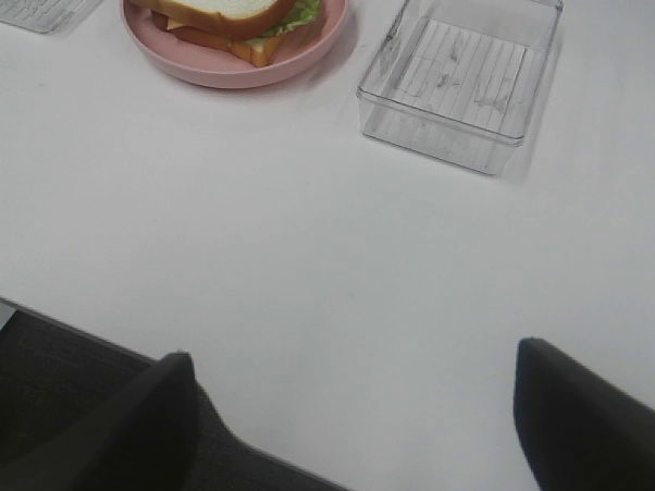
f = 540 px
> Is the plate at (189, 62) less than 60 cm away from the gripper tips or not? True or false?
True.
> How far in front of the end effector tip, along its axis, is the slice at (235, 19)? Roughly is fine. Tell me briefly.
39 cm more.
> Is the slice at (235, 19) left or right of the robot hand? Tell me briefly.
Left, no doubt.
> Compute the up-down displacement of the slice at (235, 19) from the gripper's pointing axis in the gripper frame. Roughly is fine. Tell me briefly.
Around 8 cm up, I think.
